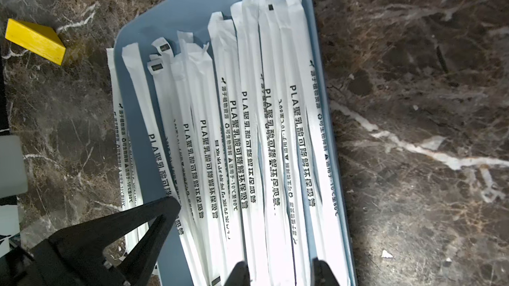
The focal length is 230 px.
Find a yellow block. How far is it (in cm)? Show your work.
Position in the image: (33, 36)
Endpoints: (30, 51), (42, 26)
Size in pixels = sqrt((42 - 30)^2 + (51 - 26)^2) = 28 px
True size: about 3.5 cm
Distance from the camera = focal length * true size / size in pixels = 230 * 3.5 / 28 = 28.8 cm
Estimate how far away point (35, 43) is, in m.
0.304
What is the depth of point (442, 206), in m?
0.154
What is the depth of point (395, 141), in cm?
16.0
